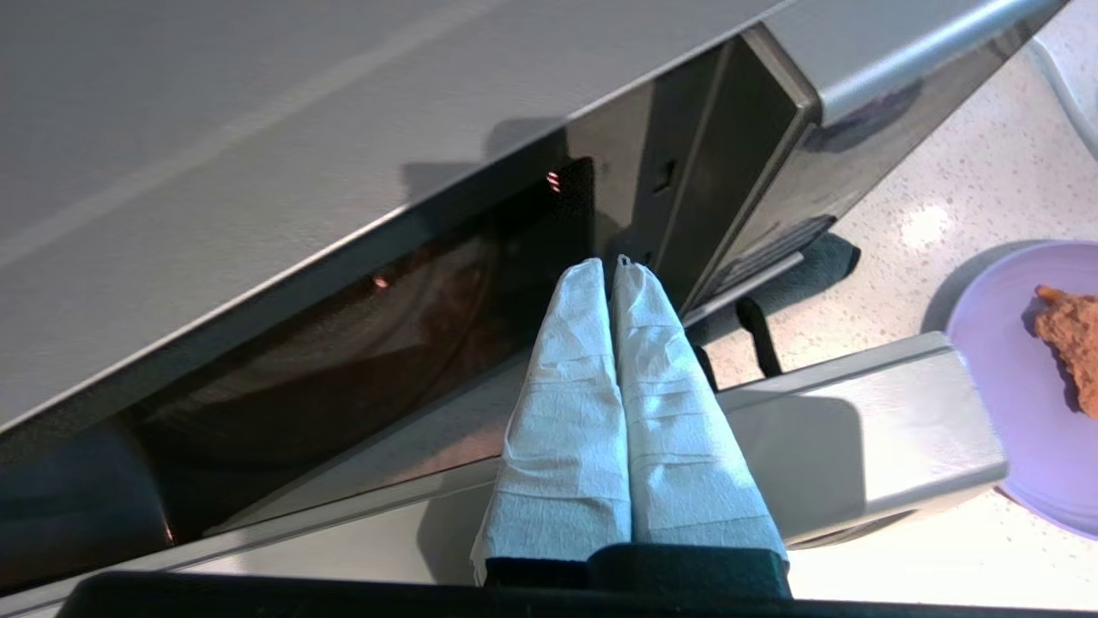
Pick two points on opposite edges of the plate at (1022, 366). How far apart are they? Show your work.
True span ≈ 17.1 cm
Endpoints: (1022, 250), (1022, 504)
Span in the image = 504 − 250 = 254 px
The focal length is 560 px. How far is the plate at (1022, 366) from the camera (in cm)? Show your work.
Distance from the camera = focal length × true span / span in the image = 560 × 17.1 / 254 = 37.7 cm
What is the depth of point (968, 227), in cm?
41.0
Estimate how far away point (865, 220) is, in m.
0.417
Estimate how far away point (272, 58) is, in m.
0.144
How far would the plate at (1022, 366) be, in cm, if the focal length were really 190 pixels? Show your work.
Distance from the camera = focal length × true span / span in the image = 190 × 17.1 / 254 = 12.8 cm
